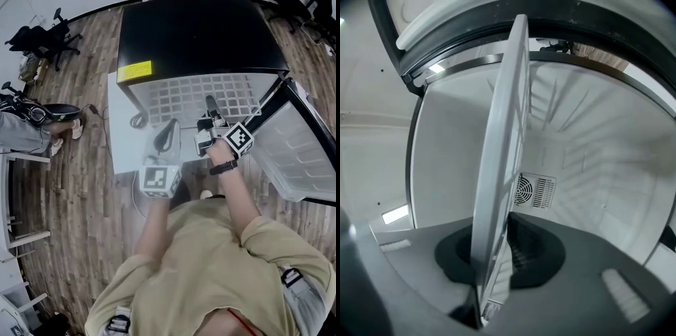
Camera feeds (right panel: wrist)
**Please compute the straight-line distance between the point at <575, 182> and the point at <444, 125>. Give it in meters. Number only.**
0.377

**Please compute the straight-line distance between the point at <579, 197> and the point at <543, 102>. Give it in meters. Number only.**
0.299

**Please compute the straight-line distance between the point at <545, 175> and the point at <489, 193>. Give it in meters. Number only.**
0.265

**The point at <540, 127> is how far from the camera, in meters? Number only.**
0.231

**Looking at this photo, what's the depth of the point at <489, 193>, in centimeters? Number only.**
5.3

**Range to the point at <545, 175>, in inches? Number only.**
11.4

